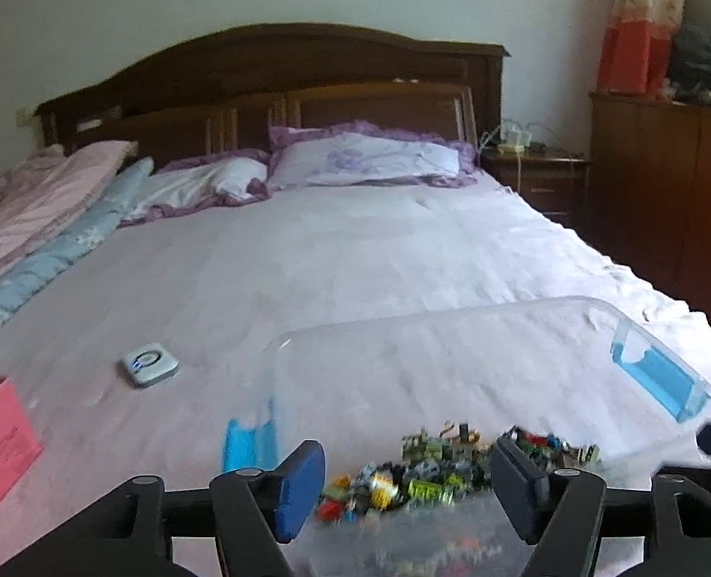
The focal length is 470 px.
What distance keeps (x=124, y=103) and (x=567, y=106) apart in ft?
6.683

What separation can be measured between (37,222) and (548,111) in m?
2.082

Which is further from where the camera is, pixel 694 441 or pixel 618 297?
pixel 618 297

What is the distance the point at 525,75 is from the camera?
192.2 cm

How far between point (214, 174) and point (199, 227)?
0.385m

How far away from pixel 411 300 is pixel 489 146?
1404mm

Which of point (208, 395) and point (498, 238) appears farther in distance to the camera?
point (498, 238)

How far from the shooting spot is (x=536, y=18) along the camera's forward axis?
1.820 meters

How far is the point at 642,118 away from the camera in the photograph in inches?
63.21

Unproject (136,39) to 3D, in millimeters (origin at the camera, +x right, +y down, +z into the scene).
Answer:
(-1002, -1131, 1745)

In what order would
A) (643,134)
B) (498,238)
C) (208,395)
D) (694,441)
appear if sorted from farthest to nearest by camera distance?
(643,134) → (498,238) → (208,395) → (694,441)

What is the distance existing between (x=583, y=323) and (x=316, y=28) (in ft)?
5.575

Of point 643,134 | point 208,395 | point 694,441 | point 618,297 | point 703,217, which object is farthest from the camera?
point 643,134

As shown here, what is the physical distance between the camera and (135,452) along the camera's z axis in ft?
1.416

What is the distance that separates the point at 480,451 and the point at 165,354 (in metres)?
0.435

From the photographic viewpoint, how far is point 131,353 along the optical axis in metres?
0.607

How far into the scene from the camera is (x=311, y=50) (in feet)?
5.971

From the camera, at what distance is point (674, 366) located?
27.5cm

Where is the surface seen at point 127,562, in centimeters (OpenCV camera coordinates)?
(-3.8, 4.2, 5.9)

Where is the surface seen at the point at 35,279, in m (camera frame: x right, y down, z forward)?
(-0.807, -0.047, 0.987)

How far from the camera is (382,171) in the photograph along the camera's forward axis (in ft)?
5.373

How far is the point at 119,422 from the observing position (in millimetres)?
480
